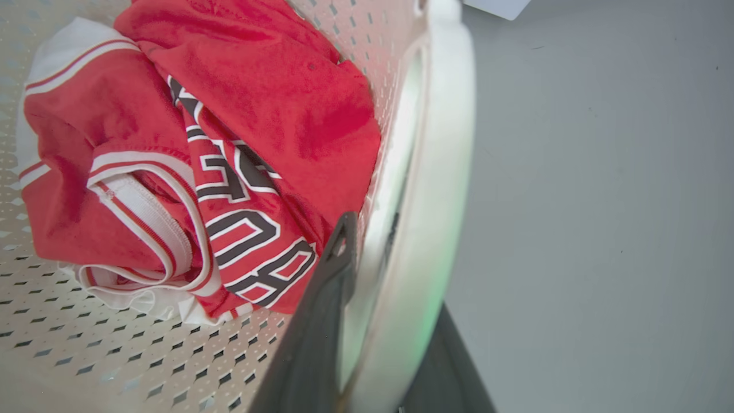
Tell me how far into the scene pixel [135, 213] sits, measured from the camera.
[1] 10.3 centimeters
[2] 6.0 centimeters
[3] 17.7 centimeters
[3]
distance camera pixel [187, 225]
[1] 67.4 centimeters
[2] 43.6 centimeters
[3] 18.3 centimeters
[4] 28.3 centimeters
[3]
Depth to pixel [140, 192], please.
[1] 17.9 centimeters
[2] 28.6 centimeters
[1]
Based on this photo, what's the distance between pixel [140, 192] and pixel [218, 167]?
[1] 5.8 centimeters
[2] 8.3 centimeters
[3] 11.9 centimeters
[1]
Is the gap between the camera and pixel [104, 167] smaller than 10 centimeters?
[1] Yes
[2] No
[2]
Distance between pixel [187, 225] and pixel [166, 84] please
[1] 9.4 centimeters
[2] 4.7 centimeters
[1]
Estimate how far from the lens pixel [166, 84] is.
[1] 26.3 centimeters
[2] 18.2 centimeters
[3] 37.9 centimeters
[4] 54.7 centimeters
[2]
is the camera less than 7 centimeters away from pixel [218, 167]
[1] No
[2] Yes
[1]
